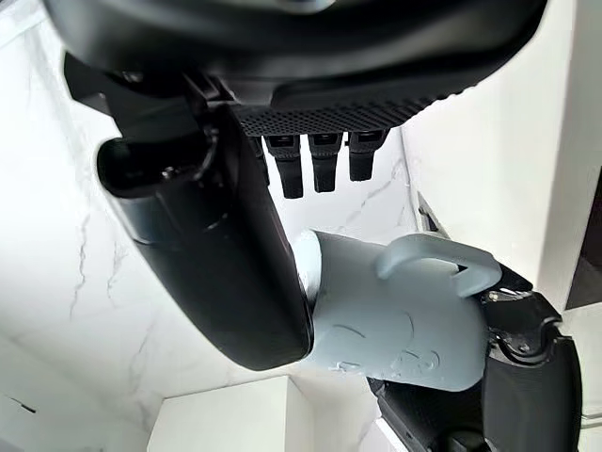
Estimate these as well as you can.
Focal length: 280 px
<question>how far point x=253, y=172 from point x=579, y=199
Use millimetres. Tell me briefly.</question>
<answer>Roughly 339 mm in a straight line.</answer>
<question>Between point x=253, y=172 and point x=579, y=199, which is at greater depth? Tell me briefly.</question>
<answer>Looks like point x=579, y=199.</answer>
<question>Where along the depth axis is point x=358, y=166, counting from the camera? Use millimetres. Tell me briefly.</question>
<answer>Looks like 164 mm.</answer>
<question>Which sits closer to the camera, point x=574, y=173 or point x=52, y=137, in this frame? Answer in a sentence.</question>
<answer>Point x=574, y=173 is the nearer one.</answer>
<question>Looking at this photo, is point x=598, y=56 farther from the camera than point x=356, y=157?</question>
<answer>Yes.</answer>
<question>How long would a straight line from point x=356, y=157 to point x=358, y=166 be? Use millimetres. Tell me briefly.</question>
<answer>approx 7 mm</answer>
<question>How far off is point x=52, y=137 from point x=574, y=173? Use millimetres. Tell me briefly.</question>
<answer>977 mm</answer>
